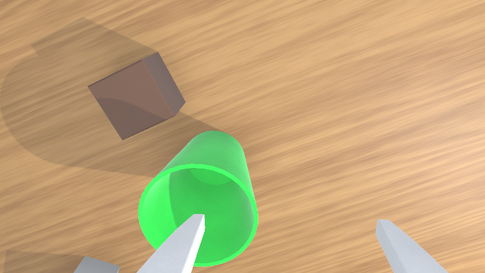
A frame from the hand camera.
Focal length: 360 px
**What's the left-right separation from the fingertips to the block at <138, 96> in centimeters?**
left 11.3cm

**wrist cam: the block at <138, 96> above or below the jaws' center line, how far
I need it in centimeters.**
up 2.6cm

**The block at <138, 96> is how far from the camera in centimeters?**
28.0cm

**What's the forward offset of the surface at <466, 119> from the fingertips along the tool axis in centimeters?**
20.3cm

